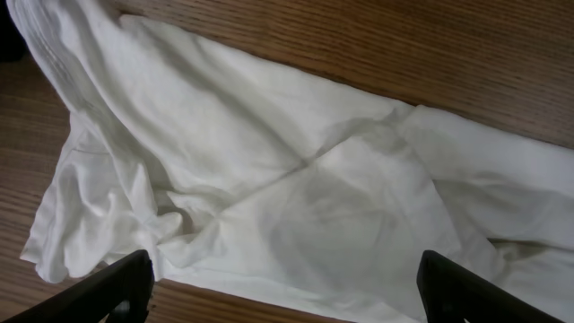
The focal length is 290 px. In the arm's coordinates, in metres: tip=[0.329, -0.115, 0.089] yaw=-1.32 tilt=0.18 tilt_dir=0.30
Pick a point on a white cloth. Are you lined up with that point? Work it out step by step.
White cloth: pixel (283, 182)
Going straight down, the gripper lands at: (287, 174)
Gap right in the image ≈ -0.002 m
Gap up in the image ≈ -0.005 m
Image right, in the arm's axes = (cos(yaw), sin(yaw)) = (cos(-1.32), sin(-1.32)) = (0.248, -0.969)
Image up, in the arm's axes = (-sin(yaw), cos(yaw)) = (0.969, 0.248)
Move = gap right * image right + gap up * image up = -0.002 * (0.248, -0.969) + (-0.005) * (0.969, 0.248) = (-0.005, 0.001) m
New position = tip + move = (0.329, -0.115) + (-0.005, 0.001) = (0.324, -0.114) m
Distance to move = sqrt((-0.005)^2 + 0.001^2) = 0.005 m
Lined up (within 0.02 m)? 0.005 < 0.02, so yes
